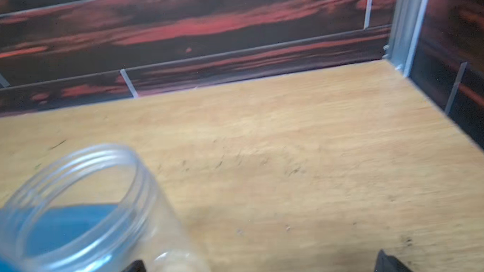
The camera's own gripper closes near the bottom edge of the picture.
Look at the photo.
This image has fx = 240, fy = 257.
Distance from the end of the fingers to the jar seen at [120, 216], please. Estimated at 0.064 metres.
